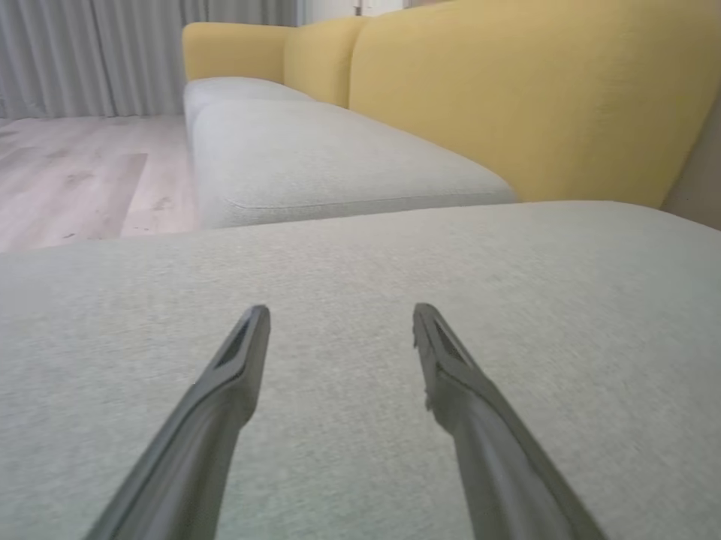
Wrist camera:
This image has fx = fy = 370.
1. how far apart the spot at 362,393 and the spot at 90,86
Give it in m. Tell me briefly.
Looks like 3.67 m.
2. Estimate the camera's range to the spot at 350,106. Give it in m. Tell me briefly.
Roughly 1.51 m.
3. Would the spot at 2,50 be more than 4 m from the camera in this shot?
nope
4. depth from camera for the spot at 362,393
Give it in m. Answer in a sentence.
It's roughly 0.17 m from the lens.
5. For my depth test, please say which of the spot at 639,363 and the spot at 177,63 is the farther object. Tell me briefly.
The spot at 177,63.
